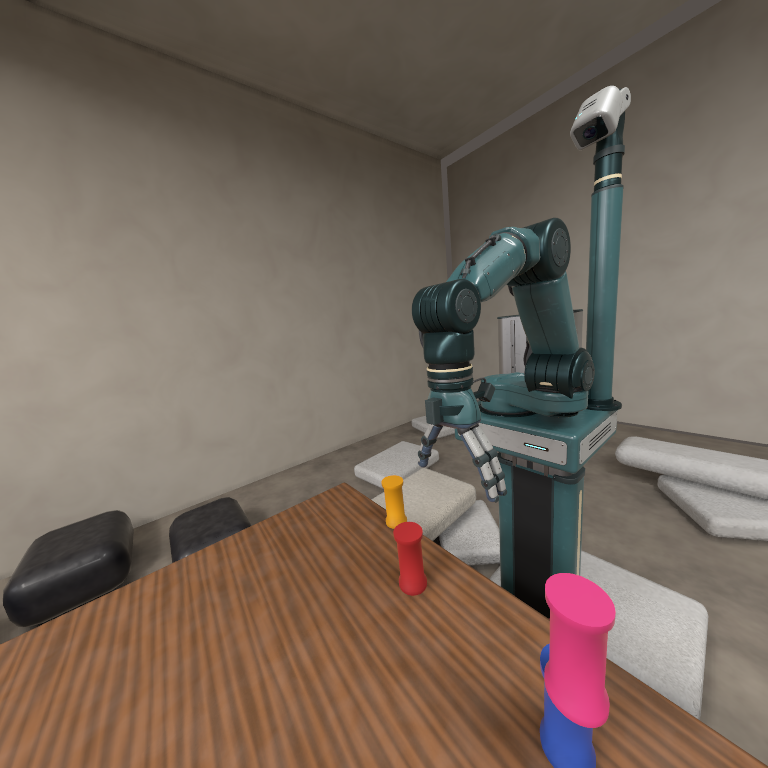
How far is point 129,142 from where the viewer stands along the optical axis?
2065 mm

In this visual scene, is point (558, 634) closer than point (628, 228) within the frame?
Yes

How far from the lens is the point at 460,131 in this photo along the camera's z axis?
339.7cm

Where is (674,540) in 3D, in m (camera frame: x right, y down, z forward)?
(1.621, 0.873, 1.642)

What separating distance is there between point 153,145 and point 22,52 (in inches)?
25.71

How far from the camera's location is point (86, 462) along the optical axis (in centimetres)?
207.8

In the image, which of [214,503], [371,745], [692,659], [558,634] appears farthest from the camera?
[214,503]

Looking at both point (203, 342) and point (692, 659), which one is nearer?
point (692, 659)

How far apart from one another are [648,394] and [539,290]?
3619mm

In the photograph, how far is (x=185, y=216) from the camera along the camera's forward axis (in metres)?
2.30

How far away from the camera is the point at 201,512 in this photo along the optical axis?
1.90m

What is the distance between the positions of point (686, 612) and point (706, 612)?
0.292ft

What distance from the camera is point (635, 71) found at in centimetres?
268.1

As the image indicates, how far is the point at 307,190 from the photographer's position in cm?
287.8

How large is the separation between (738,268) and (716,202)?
58.6 cm

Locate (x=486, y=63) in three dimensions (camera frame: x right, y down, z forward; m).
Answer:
(0.874, -2.733, 2.510)

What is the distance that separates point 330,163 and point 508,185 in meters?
2.25

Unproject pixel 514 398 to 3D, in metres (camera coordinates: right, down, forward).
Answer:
(0.285, 0.032, 0.643)

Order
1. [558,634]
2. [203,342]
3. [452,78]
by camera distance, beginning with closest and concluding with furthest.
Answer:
[558,634]
[203,342]
[452,78]

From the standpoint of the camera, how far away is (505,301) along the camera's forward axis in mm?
4056

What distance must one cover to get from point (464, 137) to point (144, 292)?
149.60 inches

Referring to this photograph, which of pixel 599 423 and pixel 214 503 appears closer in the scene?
pixel 599 423

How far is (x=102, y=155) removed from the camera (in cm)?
198.9
